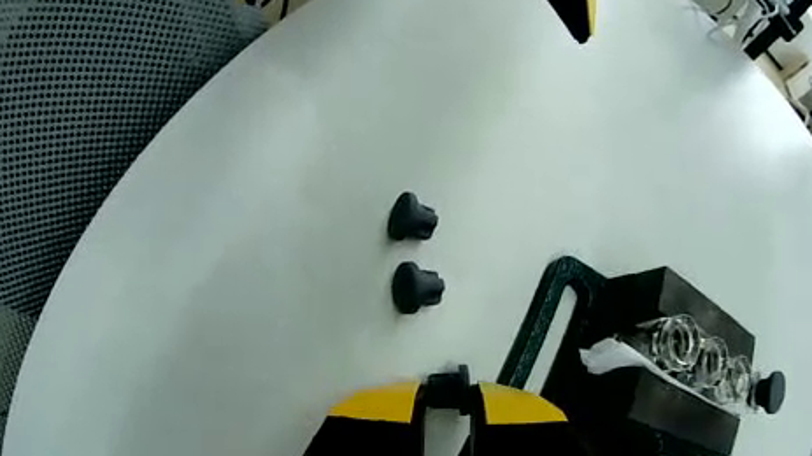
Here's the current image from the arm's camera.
The dark rubber stopper at [418, 288] is roughly 1.8 centimeters across.
Looking through the camera, the dark rubber stopper at [418, 288] is about 12.4 centimeters away.
